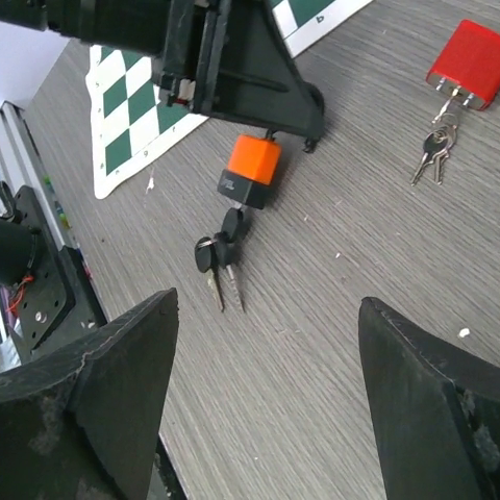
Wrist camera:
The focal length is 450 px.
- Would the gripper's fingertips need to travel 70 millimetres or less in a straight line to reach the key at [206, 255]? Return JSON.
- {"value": false}
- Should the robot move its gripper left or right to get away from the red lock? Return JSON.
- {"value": "left"}
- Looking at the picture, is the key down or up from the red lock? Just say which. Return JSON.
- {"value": "down"}
